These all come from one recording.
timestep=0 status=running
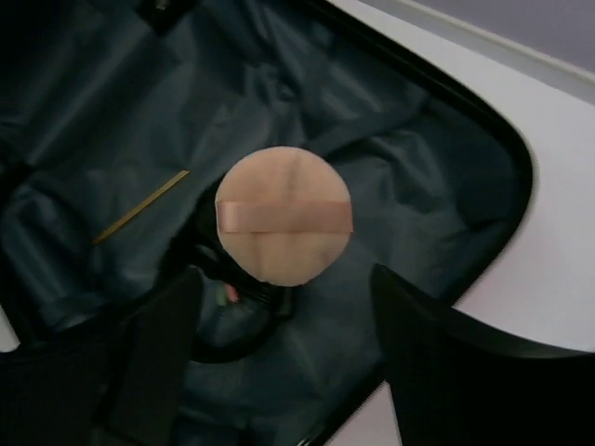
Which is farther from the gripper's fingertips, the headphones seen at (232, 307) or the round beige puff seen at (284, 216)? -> headphones
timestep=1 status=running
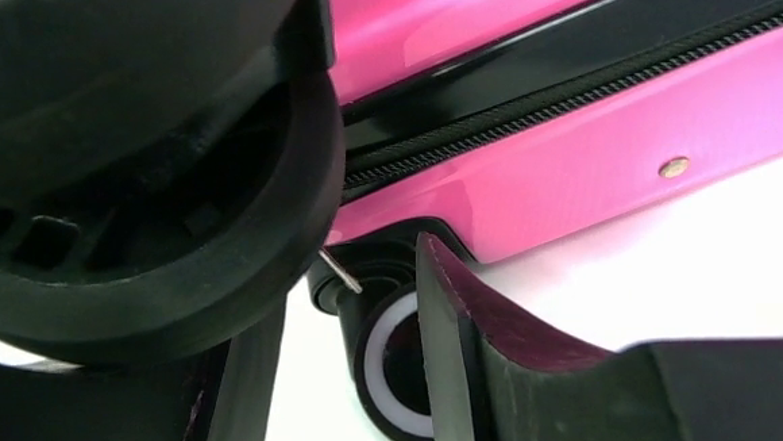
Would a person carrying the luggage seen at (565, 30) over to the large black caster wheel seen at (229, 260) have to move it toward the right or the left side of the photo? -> left
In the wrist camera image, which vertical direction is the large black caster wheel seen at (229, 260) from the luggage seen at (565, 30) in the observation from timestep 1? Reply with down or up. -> down
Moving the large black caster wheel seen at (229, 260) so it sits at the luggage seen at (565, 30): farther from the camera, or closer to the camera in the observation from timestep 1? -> farther
